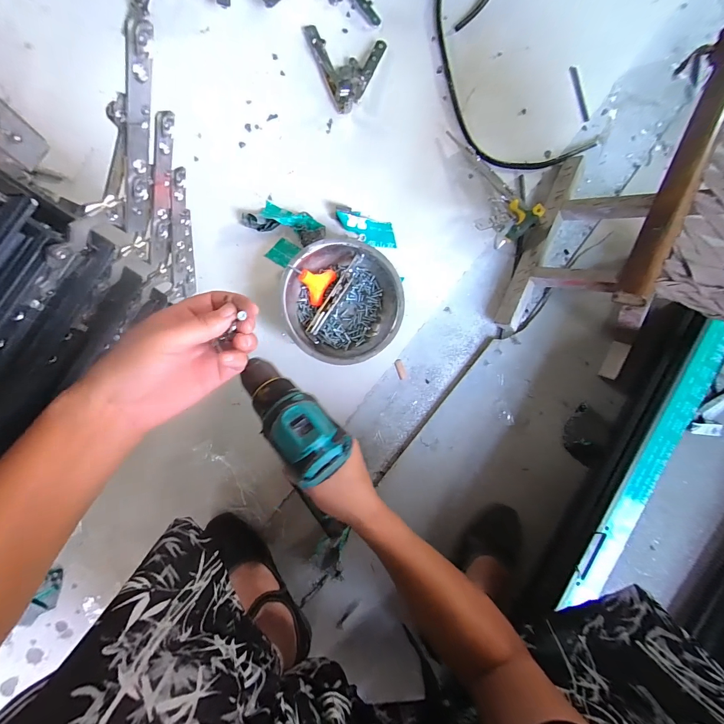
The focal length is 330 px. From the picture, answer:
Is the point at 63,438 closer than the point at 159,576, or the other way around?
the point at 63,438

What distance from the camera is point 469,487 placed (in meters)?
0.570

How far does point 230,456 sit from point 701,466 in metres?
0.828

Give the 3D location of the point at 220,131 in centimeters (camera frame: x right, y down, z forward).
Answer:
(-22.6, -36.9, 53.4)

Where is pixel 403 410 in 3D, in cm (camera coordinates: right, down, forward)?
(7.1, 8.2, 57.2)

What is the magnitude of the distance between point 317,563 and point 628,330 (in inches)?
24.61

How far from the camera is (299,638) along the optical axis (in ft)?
1.607

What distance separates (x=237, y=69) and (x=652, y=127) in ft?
2.335

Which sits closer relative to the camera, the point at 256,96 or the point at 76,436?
the point at 76,436

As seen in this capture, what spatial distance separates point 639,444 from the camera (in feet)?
1.531

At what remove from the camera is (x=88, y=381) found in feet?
0.755

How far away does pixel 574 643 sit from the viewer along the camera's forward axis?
14.06 inches

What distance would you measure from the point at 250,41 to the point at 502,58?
1.380 ft

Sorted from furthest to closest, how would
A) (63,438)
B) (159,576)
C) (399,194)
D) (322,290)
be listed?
(399,194), (322,290), (159,576), (63,438)

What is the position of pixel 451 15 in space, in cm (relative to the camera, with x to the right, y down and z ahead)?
(15.1, -58.2, 56.0)

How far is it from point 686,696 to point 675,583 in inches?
17.82

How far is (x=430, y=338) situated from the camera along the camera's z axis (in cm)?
57.4

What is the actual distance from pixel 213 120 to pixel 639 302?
2.088 ft

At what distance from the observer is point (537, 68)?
1.904ft

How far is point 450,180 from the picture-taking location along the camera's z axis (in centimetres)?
57.1

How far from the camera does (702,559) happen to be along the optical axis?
62.9cm

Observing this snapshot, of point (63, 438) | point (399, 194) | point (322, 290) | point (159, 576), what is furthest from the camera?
point (399, 194)
